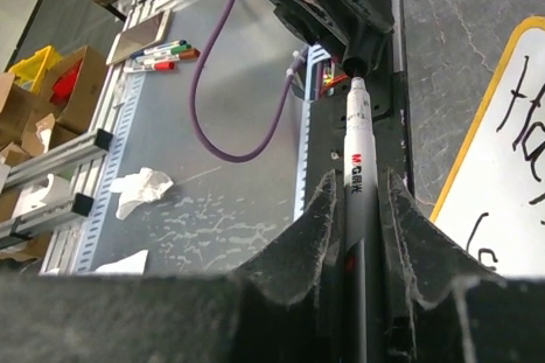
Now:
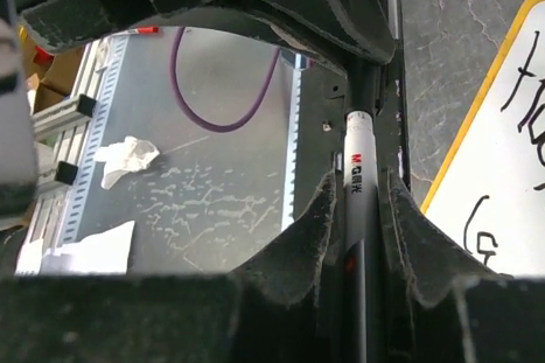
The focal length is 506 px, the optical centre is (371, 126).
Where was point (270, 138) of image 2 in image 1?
[281, 168]
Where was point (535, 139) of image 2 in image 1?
[528, 156]
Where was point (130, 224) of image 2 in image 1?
[143, 253]
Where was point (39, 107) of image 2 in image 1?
[53, 146]
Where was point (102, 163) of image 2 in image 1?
[117, 194]
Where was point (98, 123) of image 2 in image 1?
[114, 156]
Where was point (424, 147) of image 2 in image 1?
[428, 173]
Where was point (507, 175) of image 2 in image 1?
[504, 192]
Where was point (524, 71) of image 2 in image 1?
[516, 93]
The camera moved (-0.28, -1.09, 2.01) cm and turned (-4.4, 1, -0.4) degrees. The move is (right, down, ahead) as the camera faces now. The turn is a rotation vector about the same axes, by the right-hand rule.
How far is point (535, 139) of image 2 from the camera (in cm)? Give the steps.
In image 1: (528, 156)
Lens distortion: small
Corrected for the turn = (528, 156) rotated by (4.4, -1, 0.4) degrees = (518, 118)
Shift in y = 118 - 139 = -21 px
Pixels from centre = 118 - 126 = -8 px
Depth = (focal length * move down - pixels from centre * move ahead) / shift = (506 * (-1.09) - (-8) * 2.01) / (-21) = (-551.54 - (-16.08)) / (-21) = -535.46 / (-21) = 25.5 cm
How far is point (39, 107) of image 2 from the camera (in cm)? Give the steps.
In image 1: (53, 146)
Lens distortion: small
Corrected for the turn = (53, 146) rotated by (4.4, -1, 0.4) degrees = (41, 105)
Shift in x = 41 - 39 = 2 px, too small to triangulate
Depth by eye: about 228.2 cm
